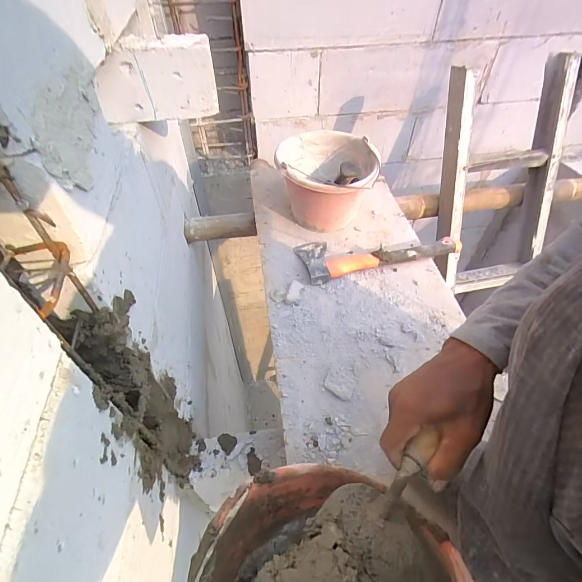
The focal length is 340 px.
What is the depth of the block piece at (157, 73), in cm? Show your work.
Endpoints: (95, 78), (215, 78)
True size ≈ 22.3 cm
Size in the image = 215 - 95 = 120 px
Distance from the camera = focal length · true size / size in the image = 340 · 22.3 / 120 = 63.2 cm
